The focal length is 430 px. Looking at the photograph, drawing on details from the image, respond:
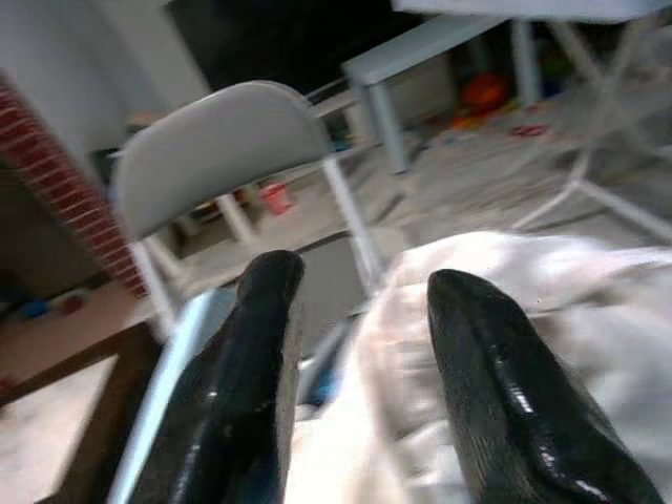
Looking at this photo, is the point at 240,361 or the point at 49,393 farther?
the point at 49,393

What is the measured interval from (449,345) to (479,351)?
19 mm

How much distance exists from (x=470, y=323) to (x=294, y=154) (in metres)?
0.755

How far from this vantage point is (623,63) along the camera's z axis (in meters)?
0.959

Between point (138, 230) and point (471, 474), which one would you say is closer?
point (471, 474)

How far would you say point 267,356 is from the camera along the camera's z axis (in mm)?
63

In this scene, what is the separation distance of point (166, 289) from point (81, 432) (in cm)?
27.5

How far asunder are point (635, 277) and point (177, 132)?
0.786m

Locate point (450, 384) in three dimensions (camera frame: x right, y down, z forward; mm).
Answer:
(23, 28, 88)

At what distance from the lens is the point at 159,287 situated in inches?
31.94

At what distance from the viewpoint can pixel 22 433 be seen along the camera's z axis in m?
0.766

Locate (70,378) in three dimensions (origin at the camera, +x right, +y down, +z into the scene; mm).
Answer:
(-529, 250, 831)

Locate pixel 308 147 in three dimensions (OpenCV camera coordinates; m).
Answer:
(-0.058, -0.194, 0.791)

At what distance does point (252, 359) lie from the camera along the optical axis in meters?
0.062

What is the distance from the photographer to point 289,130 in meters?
0.789

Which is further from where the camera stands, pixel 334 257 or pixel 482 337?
pixel 334 257

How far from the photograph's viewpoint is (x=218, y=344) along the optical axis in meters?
0.065

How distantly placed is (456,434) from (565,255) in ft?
0.408

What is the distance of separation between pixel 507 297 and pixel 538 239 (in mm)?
127

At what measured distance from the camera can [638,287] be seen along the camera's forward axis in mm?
155

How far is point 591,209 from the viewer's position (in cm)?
116.9
